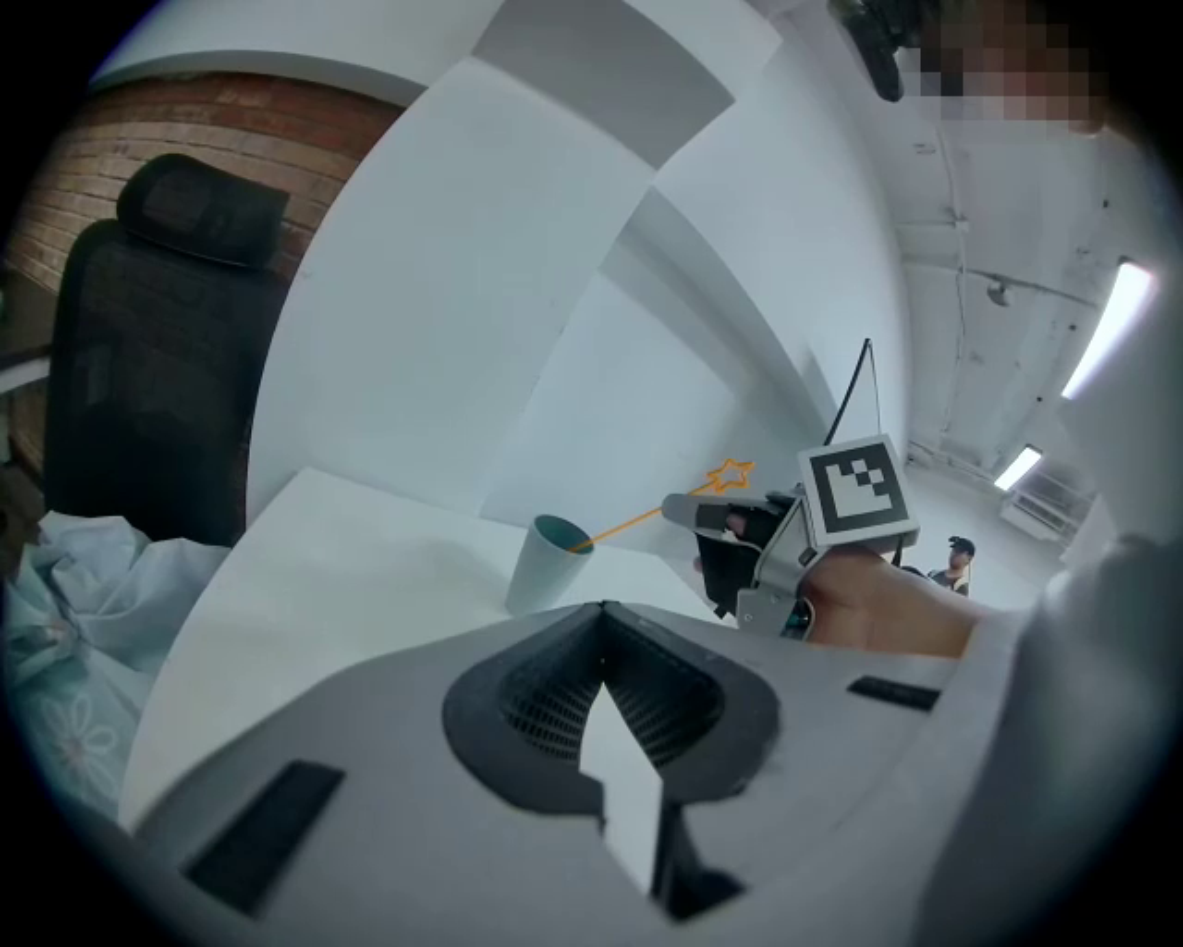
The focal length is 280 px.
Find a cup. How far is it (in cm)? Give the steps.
Location: (549, 565)
Endpoints: (518, 557), (570, 583)
Size in pixels = sqrt((570 - 518)^2 + (583 - 557)^2) = 58 px
Physical size ≈ 6.4 cm
Depth = focal length * physical size / size in pixels = 280 * 6.4 / 58 = 30.9 cm
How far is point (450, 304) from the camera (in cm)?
33.6
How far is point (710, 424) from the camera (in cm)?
89.1
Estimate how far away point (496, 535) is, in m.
0.454
